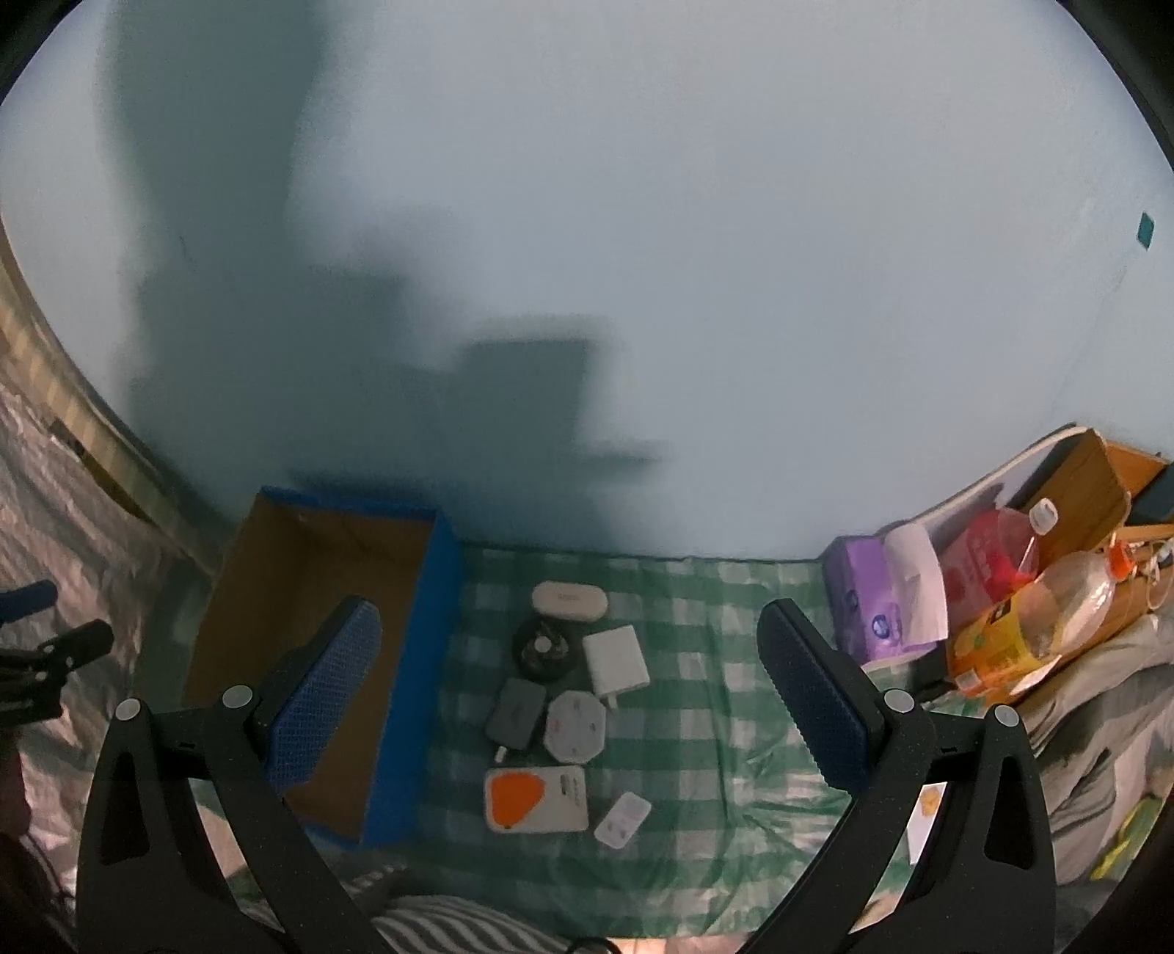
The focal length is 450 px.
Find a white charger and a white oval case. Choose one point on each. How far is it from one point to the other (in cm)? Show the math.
White charger: at (615, 661), depth: about 38.7 cm
White oval case: at (570, 600), depth: about 42.8 cm
Offset across the image: about 6.3 cm
Depth offset = 42.8 - 38.7 = 4.1 cm
Straight-line distance = sqrt(offset across the image^2 + depth offset^2) = sqrt(6.3^2 + 4.1^2) = 7.5 cm
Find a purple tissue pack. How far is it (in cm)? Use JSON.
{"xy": [881, 610], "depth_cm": 35.6}
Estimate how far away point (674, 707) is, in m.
0.381
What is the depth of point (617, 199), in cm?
20.5
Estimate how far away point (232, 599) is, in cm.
35.6
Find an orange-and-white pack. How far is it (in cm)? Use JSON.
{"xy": [537, 799], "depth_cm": 31.0}
